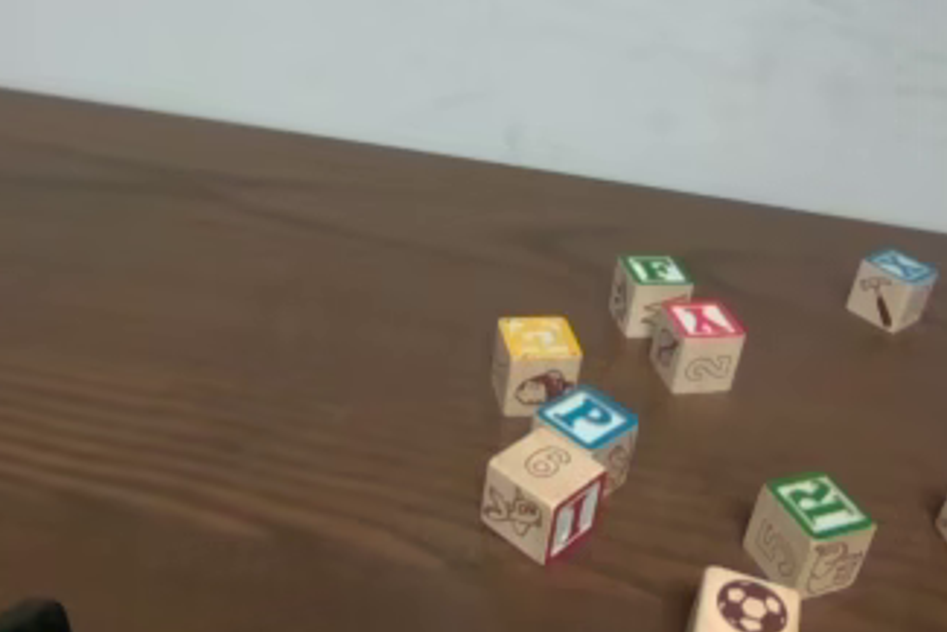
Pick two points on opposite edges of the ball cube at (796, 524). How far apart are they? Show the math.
Actual size ≈ 4.5 cm
Opposite edges: (762, 490), (853, 580)
Size in the image = √((853 − 762)² + (580 − 490)²) = 128 px
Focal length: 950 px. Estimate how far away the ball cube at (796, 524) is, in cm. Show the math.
Distance = focal length × actual size / size in the image = 950 × 4.5 / 128 = 33.4 cm
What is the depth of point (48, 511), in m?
0.319
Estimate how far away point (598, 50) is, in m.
0.580
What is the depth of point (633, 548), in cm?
33.9
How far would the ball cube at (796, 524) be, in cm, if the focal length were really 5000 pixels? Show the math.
Distance = focal length × actual size / size in the image = 5000 × 4.5 / 128 = 175.8 cm
